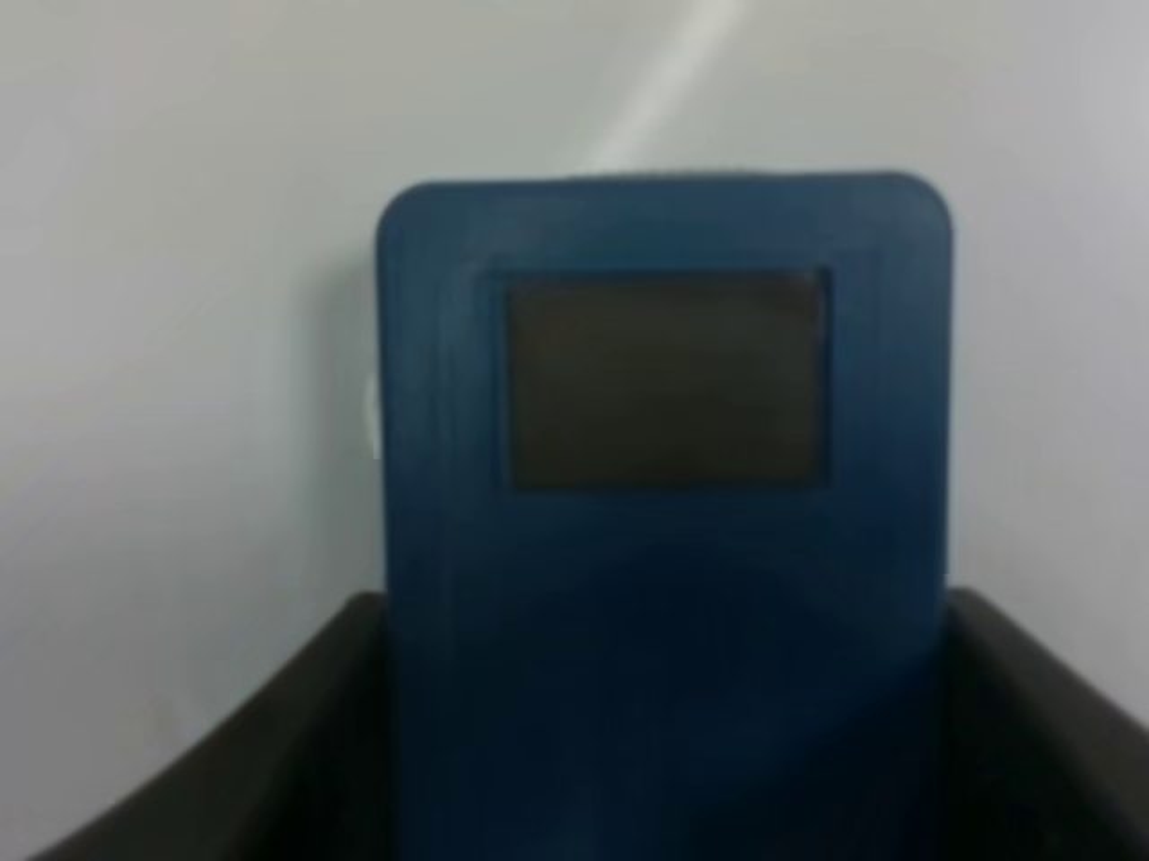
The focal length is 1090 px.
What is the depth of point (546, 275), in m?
0.093
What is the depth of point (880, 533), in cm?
9.6
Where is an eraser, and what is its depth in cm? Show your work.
Location: (666, 377)
Edges: (386, 517), (945, 517)
Apparent span = 945 - 386 = 559 px
Real span ≈ 4.9 cm
Depth = focal length · real span / apparent span = 1090 · 4.9 / 559 = 9.6 cm
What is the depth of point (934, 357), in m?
0.094
